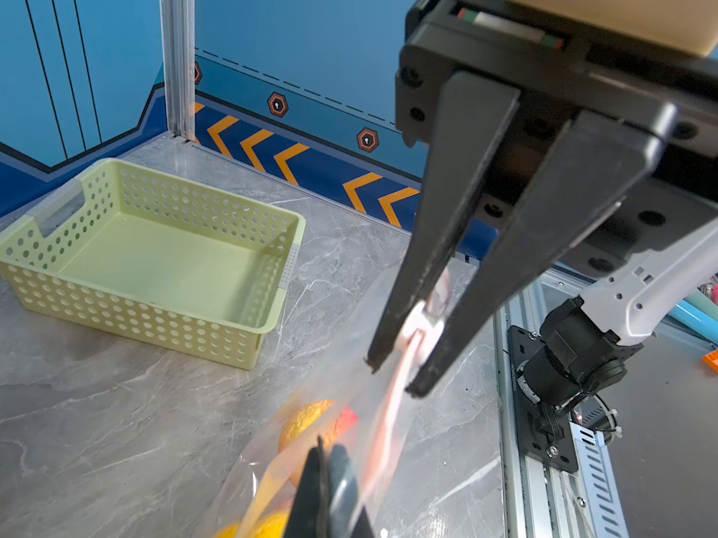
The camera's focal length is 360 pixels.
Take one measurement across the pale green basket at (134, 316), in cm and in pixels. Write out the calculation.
True size: about 22.4 cm
Edge pixels: (119, 334), (164, 173)
Size in the image = sqrt((164 - 119)^2 + (334 - 173)^2) = 167 px
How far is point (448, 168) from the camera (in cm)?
10.0
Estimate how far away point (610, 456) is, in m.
0.46
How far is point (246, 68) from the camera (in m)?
0.71
